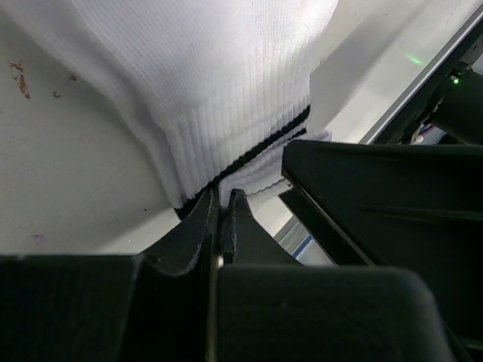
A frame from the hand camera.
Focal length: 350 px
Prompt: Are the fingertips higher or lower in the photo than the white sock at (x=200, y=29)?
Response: In the photo, the fingertips appear lower than the white sock at (x=200, y=29).

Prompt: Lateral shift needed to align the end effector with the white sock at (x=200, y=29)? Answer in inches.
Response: Relative to the jaws, the side-to-side position of the white sock at (x=200, y=29) is 0.2 inches left.

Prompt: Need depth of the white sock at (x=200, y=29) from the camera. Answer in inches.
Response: The distance from the camera to the white sock at (x=200, y=29) comes out to 3.9 inches.

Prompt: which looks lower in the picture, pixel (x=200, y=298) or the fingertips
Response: Pixel (x=200, y=298) is lower in the picture.

